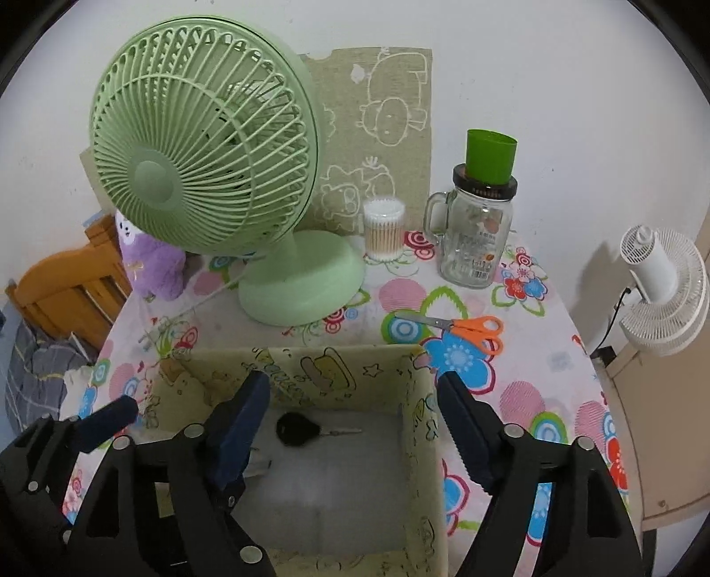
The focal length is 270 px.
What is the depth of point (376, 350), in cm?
16.9
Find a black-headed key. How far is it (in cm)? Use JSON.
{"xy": [305, 428], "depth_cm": 21.8}
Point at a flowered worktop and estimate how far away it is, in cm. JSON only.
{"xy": [523, 400], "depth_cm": 22.1}
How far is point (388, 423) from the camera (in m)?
0.219
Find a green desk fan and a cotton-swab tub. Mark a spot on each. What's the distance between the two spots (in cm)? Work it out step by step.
Green desk fan: at (212, 178), depth ≈ 13.8 cm
Cotton-swab tub: at (384, 229), depth ≈ 33.5 cm
Gap across the image ≈ 12.6 cm
Depth gap = 33.5 - 13.8 = 19.7 cm
Straight-line distance = √(gap across the image² + depth gap²) = √(12.6² + 19.7²) = 23.4 cm
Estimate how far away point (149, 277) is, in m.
0.330
